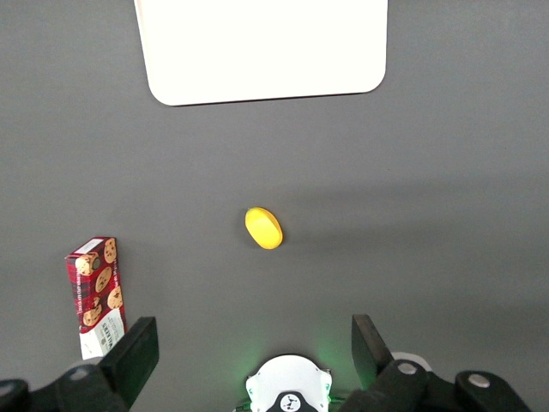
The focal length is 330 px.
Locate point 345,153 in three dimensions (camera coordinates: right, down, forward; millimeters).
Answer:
(116, -97, 566)

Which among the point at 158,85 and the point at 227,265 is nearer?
the point at 158,85

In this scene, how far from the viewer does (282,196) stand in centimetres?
58.8

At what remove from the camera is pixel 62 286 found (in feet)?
2.094

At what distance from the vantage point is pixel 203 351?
2.264 ft

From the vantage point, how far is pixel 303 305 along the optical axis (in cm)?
65.9

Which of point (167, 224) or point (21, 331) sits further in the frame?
point (21, 331)

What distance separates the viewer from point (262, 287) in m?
0.645

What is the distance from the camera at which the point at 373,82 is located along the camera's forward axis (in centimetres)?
52.9

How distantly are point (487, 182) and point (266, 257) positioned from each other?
418 millimetres

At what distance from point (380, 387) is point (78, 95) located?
1.982 ft

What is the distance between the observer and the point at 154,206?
589mm

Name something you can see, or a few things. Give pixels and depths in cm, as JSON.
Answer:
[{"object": "box", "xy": [96, 297], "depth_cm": 58.1}]

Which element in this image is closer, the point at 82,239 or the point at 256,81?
the point at 256,81

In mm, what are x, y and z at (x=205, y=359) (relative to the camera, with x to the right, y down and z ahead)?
(-150, 312, 696)

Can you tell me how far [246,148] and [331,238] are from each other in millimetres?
223

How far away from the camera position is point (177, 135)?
0.552 m

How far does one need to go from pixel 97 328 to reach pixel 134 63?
0.455m
